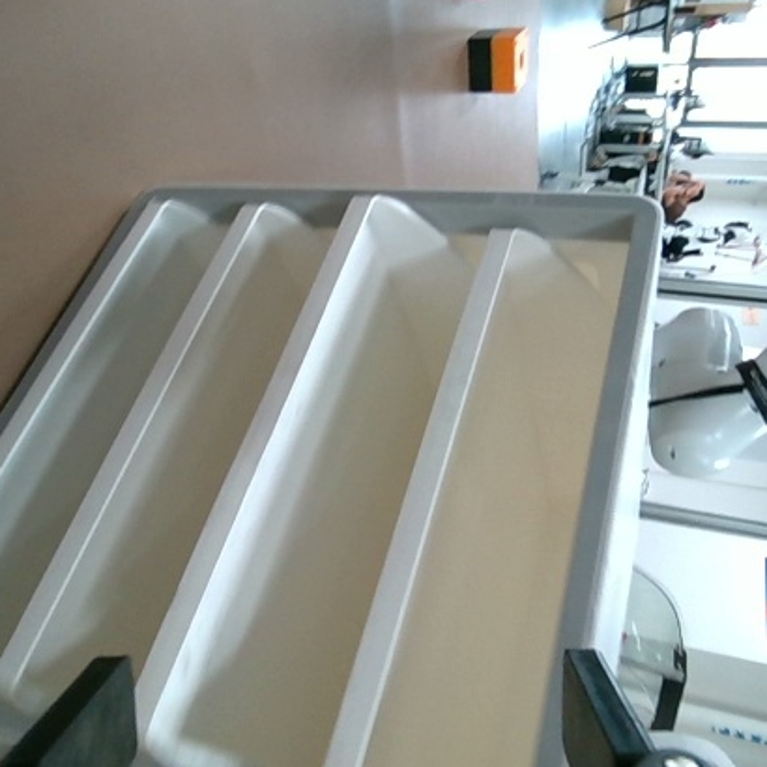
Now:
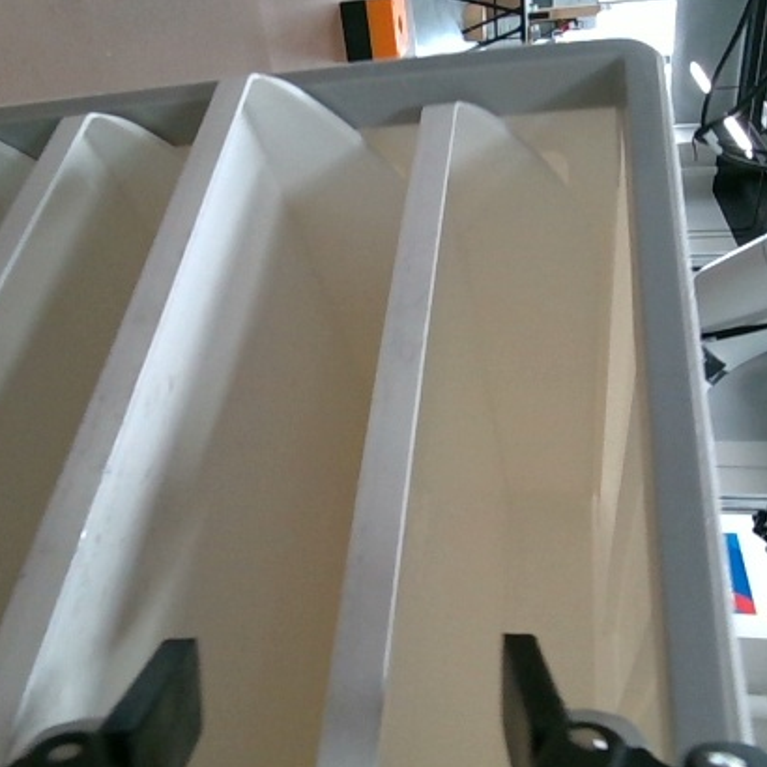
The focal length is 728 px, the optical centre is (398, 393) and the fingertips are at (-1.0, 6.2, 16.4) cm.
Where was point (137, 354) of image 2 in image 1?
[283, 391]
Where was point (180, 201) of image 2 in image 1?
[319, 286]
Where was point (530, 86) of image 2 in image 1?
[570, 222]
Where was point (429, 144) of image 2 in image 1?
[490, 258]
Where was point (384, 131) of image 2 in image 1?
[464, 237]
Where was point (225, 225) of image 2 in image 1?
[346, 300]
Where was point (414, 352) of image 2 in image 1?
[453, 413]
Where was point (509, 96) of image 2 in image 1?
[555, 226]
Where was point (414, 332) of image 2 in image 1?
[455, 399]
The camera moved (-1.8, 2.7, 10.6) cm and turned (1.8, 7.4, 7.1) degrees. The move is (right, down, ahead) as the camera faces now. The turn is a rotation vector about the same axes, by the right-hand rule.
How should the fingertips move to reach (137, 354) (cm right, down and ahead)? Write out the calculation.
Same point in image 1: (283, 391)
Lens distortion: small
Corrected for the turn = (283, 391) rotated by (-1.8, -7.4, -7.1) degrees = (186, 435)
Parallax in y = 435 - 354 = 81 px
Pixels from centre = 435 - 393 = 42 px
Depth = (focal length * move down - pixels from centre * move ahead) / parallax = (728 * 2.7 - 42 * 10.6) / 81 = (1965.6 - 445.2) / 81 = 1520.4 / 81 = 18.8 cm
Right of the camera = (x - centre x) * depth / focal length = (137 - 398) * 18.8 / 728 = -6.7 cm
Down from the camera = (y - centre y) * depth / focal length = (354 - 393) * 18.8 / 728 = -1.0 cm
From the fingertips = (right, down, depth) - fingertips = (-6.7, -1.0, 18.8) - (-1.0, 6.2, 16.4) = (-5.7, -7.2, 2.4) cm
Between the fingers? no
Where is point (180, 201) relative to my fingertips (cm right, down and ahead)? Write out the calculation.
Same point in image 1: (319, 286)
Lens distortion: small
Corrected for the turn = (319, 286) rotated by (-1.8, -7.4, -7.1) degrees = (211, 324)
Parallax in y = 324 - 201 = 123 px
Pixels from centre = 324 - 393 = -69 px
Depth = (focal length * move down - pixels from centre * move ahead) / parallax = (728 * 2.7 - (-69) * 10.6) / 123 = (1965.6 - (-731.4)) / 123 = 2697 / 123 = 21.9 cm
Right of the camera = (x - centre x) * depth / focal length = (180 - 398) * 21.9 / 728 = -6.6 cm
Down from the camera = (y - centre y) * depth / focal length = (201 - 393) * 21.9 / 728 = -5.8 cm
From the fingertips = (right, down, depth) - fingertips = (-6.6, -5.8, 21.9) - (-1.0, 6.2, 16.4) = (-5.6, -12.0, 5.5) cm
Between the fingers? no
